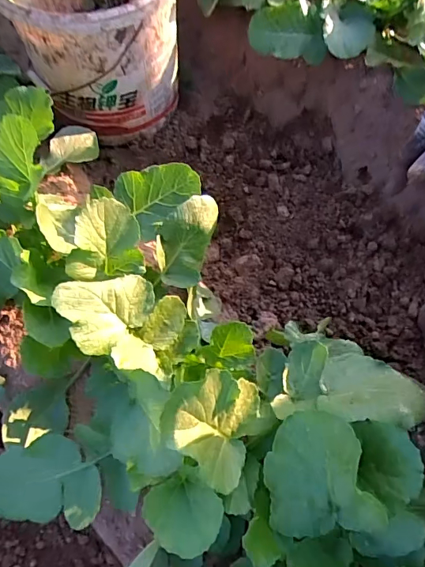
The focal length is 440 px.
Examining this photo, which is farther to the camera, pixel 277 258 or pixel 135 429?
pixel 277 258

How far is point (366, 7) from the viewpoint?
0.659 meters

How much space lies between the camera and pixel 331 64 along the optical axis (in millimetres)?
685

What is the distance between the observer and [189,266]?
53.8 cm

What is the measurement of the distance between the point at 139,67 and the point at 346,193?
38.5cm

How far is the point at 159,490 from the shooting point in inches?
15.21

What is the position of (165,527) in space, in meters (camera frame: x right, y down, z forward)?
(-0.038, 0.200, 0.368)

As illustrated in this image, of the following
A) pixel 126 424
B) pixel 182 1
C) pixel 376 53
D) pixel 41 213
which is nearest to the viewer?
pixel 126 424

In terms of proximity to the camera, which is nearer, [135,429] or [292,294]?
[135,429]

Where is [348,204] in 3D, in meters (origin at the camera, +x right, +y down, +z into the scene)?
(0.228, -0.132, 0.734)

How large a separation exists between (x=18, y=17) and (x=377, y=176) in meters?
0.578

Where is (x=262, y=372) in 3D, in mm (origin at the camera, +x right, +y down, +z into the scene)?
(54, 95, 475)

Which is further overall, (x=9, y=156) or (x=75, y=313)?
(x=9, y=156)

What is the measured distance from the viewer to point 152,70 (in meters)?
0.679

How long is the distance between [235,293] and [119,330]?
0.812 feet

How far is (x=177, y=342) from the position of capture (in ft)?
1.560

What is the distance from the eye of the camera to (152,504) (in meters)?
0.380

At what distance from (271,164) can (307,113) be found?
0.342 feet

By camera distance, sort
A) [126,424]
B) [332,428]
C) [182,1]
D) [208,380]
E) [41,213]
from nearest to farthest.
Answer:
[332,428] → [208,380] → [126,424] → [41,213] → [182,1]

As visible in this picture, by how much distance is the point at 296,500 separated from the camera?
1.243ft

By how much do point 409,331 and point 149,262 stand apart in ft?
1.255

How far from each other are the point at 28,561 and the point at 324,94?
79.9cm

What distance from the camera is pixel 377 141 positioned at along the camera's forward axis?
0.705 meters
